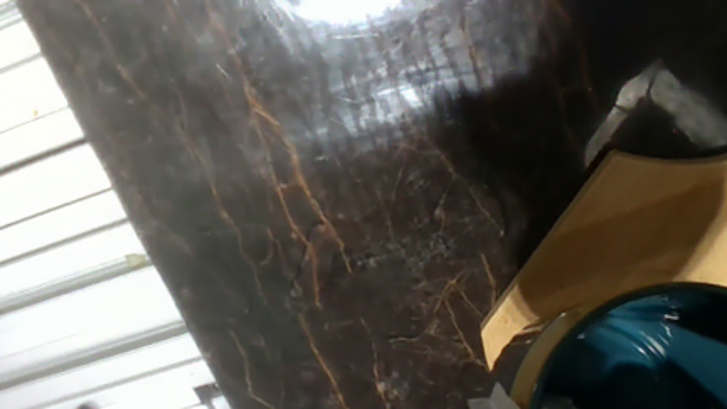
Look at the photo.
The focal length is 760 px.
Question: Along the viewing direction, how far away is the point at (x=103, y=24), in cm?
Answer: 37.2 cm

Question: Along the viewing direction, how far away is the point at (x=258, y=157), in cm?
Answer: 38.7 cm

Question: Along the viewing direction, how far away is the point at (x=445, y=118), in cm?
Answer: 37.1 cm

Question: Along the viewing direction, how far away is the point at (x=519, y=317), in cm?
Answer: 39.8 cm

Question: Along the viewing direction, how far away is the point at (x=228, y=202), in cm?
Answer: 39.8 cm

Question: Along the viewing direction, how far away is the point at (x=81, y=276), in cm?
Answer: 42.5 cm

